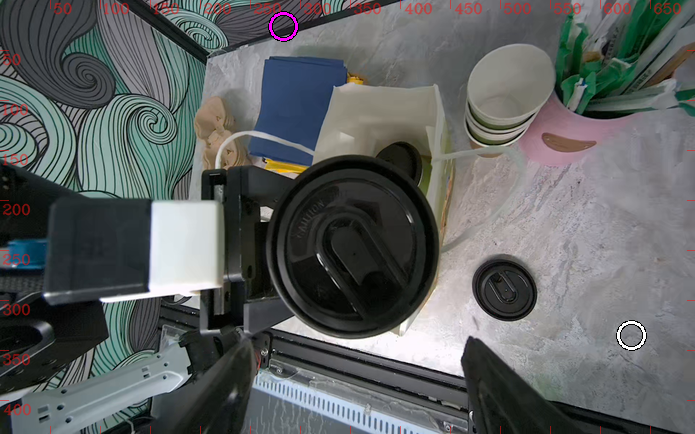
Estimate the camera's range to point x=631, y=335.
The camera sees point x=631, y=335 at a depth of 34.3 centimeters.
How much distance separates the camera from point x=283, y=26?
The distance between the lens and point x=283, y=26 is 68.2 centimeters.
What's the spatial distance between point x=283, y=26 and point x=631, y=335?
Measured point to point, point x=283, y=26 and point x=631, y=335 are 94.3 centimeters apart.
